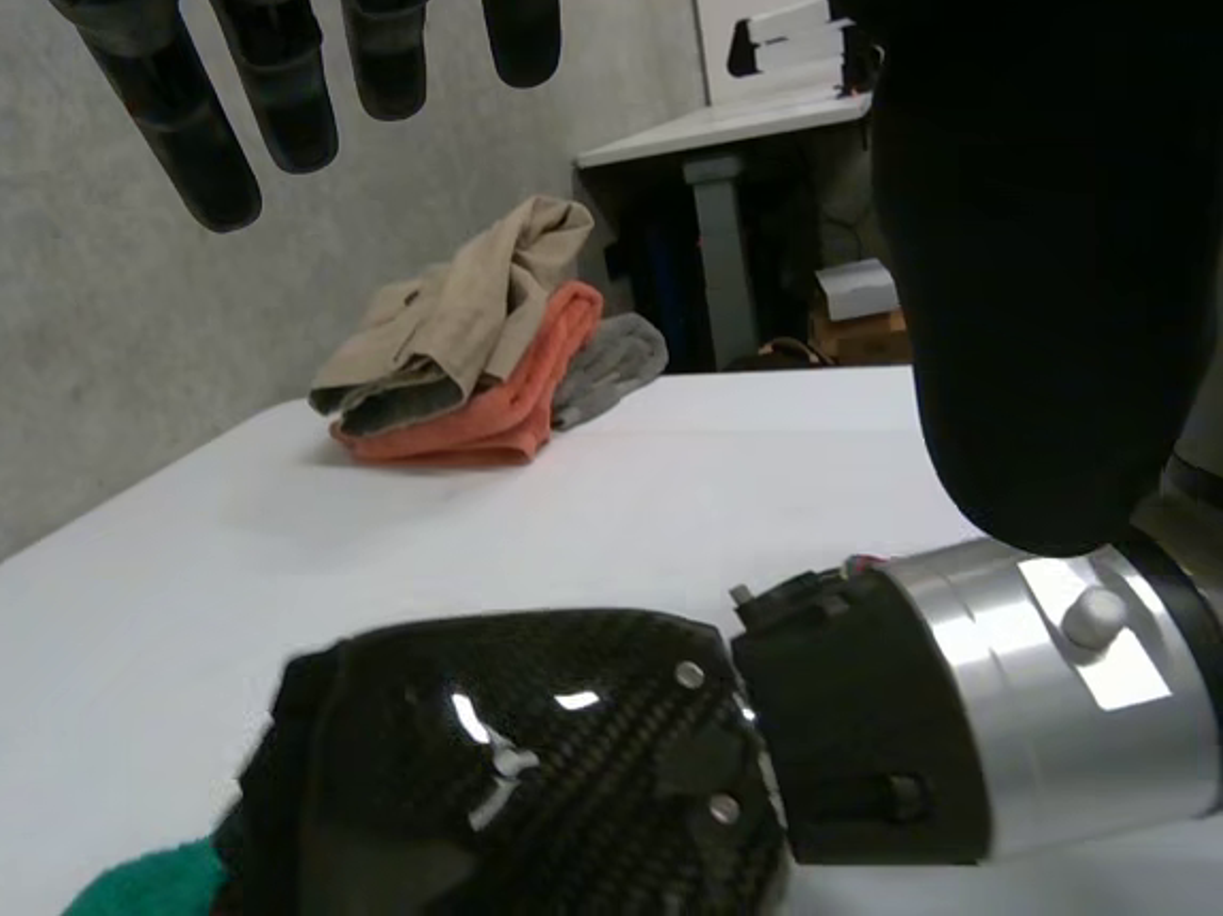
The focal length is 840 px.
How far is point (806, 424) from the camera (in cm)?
62.5
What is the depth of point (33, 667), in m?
0.53
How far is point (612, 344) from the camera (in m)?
0.76
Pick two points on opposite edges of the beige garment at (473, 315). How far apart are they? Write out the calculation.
Real size ≈ 25.4 cm
Edges: (318, 410), (577, 253)
Size in pixels = √((577 - 318)² + (410 - 253)²) = 303 px
